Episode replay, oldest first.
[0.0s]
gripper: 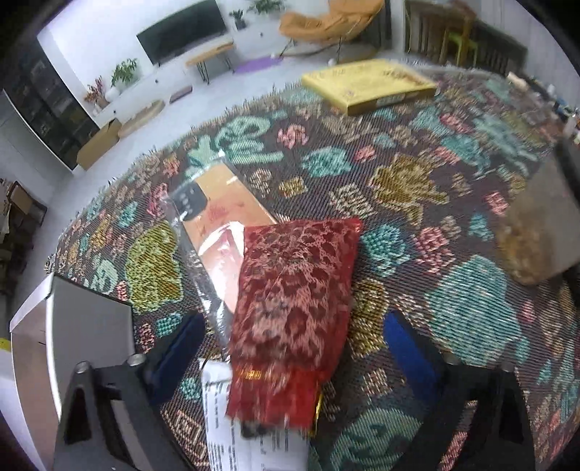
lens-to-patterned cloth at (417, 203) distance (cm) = 18.4
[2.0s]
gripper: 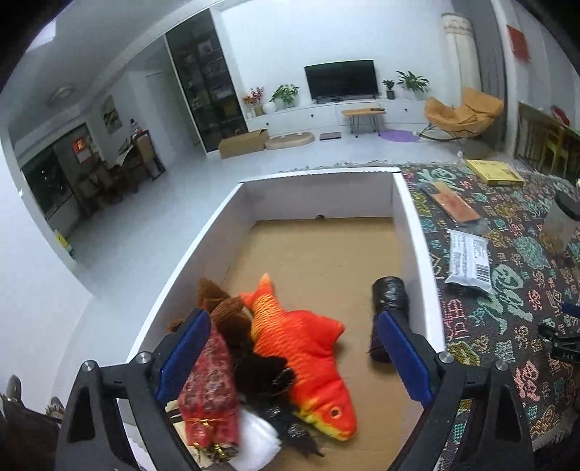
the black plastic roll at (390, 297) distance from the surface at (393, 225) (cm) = 18.5
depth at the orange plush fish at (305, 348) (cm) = 22.5
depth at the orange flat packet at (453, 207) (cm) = 38.7
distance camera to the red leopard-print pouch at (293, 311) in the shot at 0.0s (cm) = 10.7
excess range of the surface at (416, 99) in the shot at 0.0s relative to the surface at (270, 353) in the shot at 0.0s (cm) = 14.7
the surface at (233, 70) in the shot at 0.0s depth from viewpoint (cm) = 166.3
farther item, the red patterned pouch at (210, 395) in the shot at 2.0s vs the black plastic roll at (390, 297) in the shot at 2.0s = black plastic roll
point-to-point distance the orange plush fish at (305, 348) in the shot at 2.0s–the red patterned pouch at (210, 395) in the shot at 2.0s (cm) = 11.1
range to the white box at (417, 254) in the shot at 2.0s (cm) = 21.6
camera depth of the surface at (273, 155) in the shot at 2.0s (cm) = 240.6
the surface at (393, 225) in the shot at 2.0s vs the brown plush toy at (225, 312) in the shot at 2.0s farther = surface at (393, 225) in the shot at 2.0s
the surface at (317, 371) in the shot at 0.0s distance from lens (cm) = 9.8
